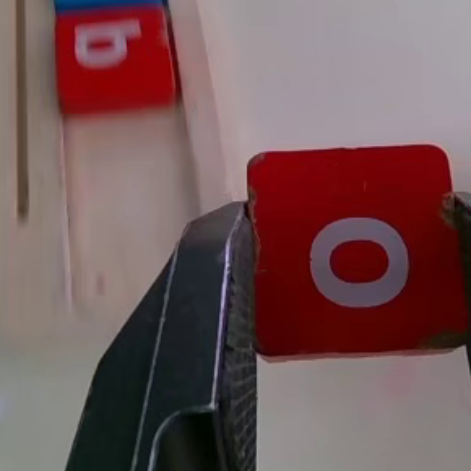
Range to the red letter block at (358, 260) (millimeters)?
95

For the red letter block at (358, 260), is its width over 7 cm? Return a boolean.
false

